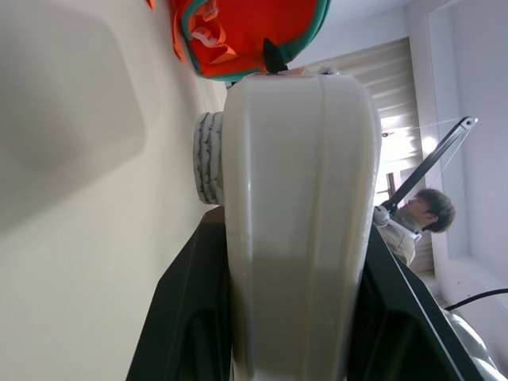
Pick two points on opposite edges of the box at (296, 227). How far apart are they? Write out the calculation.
Real span ≈ 2.6 cm
Endpoints: (226, 227), (370, 227)
Span in pixels = 370 − 226 = 144 px
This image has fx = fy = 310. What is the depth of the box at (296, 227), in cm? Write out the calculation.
Depth = focal length × real span / span in pixels = 310 × 2.6 / 144 = 5.6 cm
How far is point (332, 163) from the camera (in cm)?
5.5
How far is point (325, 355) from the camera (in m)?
0.06
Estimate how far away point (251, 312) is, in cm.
6.0
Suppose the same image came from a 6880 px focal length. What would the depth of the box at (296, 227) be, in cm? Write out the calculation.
Depth = focal length × real span / span in pixels = 6880 × 2.6 / 144 = 124.2 cm
